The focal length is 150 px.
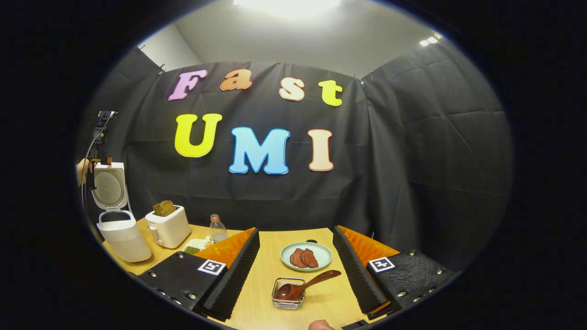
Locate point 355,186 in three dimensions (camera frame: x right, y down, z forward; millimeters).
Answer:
(431, 156, 957)

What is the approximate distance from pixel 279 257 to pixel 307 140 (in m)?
0.76

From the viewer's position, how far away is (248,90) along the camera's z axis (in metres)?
0.87

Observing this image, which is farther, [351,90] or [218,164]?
[351,90]

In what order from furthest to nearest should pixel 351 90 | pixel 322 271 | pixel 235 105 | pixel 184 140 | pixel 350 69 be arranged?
pixel 350 69
pixel 351 90
pixel 235 105
pixel 184 140
pixel 322 271

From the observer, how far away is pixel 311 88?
98.3 centimetres

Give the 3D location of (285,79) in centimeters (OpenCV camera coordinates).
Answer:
(-5.5, -75.5, 94.5)

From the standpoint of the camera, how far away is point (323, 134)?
0.95m

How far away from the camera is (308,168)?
913 millimetres

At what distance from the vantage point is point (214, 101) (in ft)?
2.63

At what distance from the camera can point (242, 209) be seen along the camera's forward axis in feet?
2.68

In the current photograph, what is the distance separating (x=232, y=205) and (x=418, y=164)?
1.11 m

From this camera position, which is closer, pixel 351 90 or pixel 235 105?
pixel 235 105

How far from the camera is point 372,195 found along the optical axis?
2.773 feet

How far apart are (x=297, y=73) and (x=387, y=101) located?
75.4 centimetres

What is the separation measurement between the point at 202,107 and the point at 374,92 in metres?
1.34

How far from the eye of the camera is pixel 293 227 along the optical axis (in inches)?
33.90

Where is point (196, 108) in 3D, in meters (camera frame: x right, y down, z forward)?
(-0.648, -0.441, 0.763)

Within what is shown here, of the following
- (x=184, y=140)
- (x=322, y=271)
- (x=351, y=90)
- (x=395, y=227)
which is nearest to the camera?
(x=322, y=271)

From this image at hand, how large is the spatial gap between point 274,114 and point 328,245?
90.2 centimetres

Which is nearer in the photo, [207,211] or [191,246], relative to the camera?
[191,246]

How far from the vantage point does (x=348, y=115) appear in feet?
3.29

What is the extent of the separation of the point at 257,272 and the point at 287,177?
62.3cm
